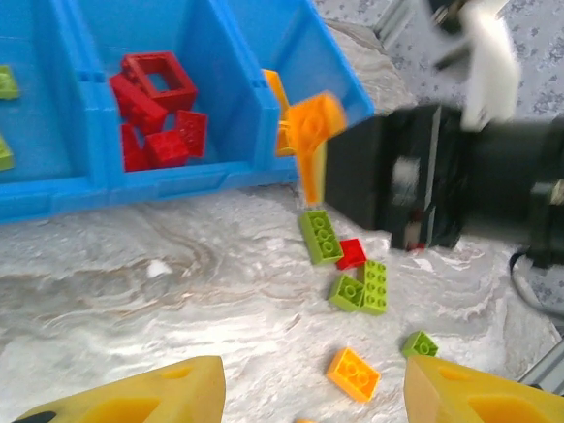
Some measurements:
In a horizontally flipped copy of this photo, which side would the long green brick at (372,274) be on compared with the red lego at (137,65), left or right? Answer: Left.
Compared with the spot now at the image centre, does the red lego at (137,65) slip out of the picture earlier or later when the camera turns left? Answer: Later.
To get the long green brick at (372,274) out of the picture by the longest sideways route, do I slide it left or right? Answer: Left.
If one arm comes in from the left edge of the photo and another from the right, which arm is farther from the blue bin at (64,48), right or left? Answer: Right.
